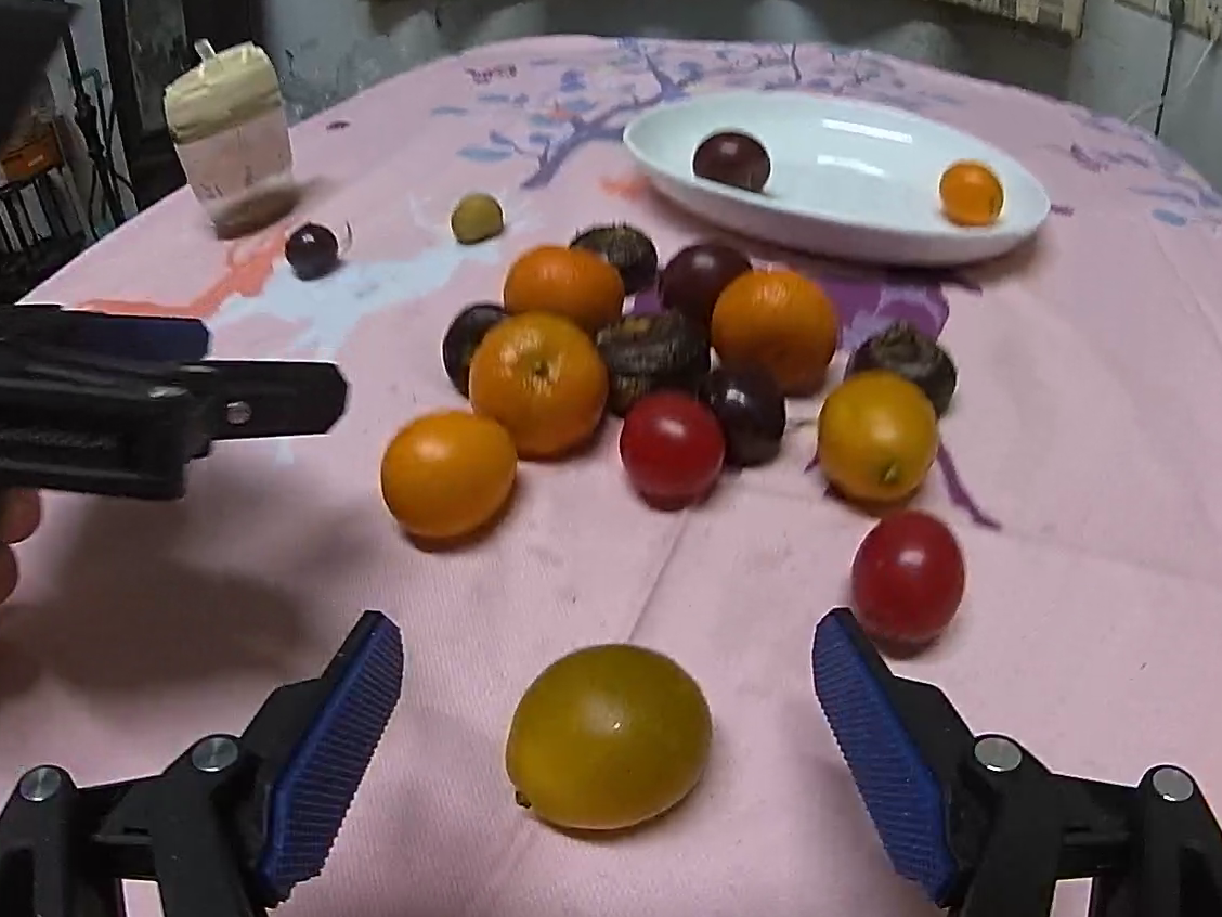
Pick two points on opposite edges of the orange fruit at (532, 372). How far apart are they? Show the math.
Physical size ≈ 4.5 cm
Edge pixels: (490, 331), (593, 432)
Size in the image = √((593 - 490)² + (432 - 331)²) = 144 px
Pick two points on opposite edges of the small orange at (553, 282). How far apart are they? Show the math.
Physical size ≈ 4.4 cm
Edge pixels: (508, 271), (623, 300)
Size in the image = √((623 - 508)² + (300 - 271)²) = 119 px
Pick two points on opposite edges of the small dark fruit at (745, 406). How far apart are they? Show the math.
Physical size ≈ 3.2 cm
Edge pixels: (728, 365), (769, 461)
Size in the image = √((769 - 728)² + (461 - 365)²) = 104 px
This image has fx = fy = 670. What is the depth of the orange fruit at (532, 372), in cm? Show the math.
Depth = focal length · physical size / size in the image = 670 · 4.5 / 144 = 20.9 cm
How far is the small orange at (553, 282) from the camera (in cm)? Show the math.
Depth = focal length · physical size / size in the image = 670 · 4.4 / 119 = 24.8 cm
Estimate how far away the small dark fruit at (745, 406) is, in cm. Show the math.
Depth = focal length · physical size / size in the image = 670 · 3.2 / 104 = 20.6 cm
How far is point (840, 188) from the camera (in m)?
0.37
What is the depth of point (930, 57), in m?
0.95
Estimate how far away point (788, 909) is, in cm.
10.5
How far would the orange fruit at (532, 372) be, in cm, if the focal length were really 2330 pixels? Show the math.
Depth = focal length · physical size / size in the image = 2330 · 4.5 / 144 = 72.8 cm
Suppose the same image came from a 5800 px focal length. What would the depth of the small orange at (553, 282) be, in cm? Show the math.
Depth = focal length · physical size / size in the image = 5800 · 4.4 / 119 = 214.5 cm
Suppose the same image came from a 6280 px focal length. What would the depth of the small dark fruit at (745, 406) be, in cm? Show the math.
Depth = focal length · physical size / size in the image = 6280 · 3.2 / 104 = 193.2 cm
